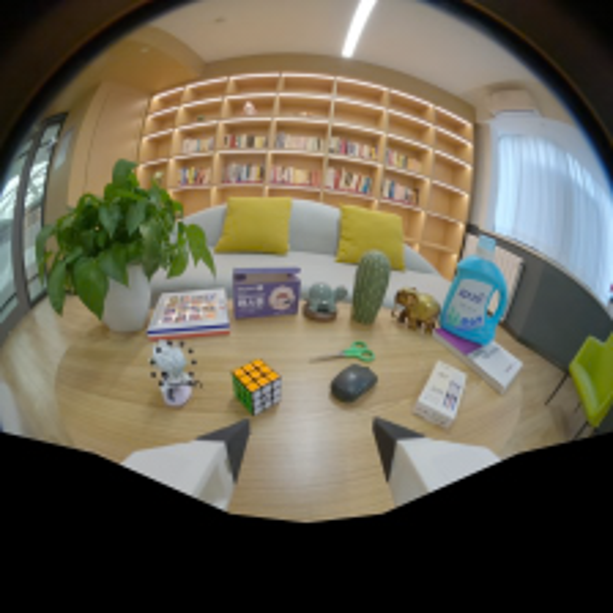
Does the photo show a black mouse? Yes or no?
Yes
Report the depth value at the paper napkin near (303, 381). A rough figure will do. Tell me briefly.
I don't see the paper napkin anywhere in the frame.
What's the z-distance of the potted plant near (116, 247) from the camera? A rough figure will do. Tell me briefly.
310 millimeters, roughly.
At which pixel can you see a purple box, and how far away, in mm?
(266, 294), 553 millimeters
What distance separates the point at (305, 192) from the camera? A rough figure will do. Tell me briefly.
Roughly 2369 millimeters.
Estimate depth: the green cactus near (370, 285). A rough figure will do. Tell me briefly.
542 millimeters, roughly.
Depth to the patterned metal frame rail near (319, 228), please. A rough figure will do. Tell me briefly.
I don't see any patterned metal frame rail in this image.
